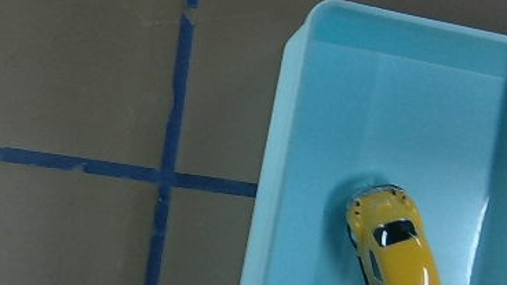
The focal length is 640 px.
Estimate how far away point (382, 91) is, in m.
0.450
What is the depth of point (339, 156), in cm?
45.0
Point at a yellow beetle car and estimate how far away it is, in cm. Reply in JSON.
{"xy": [385, 225], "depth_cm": 42.2}
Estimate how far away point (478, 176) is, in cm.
45.9
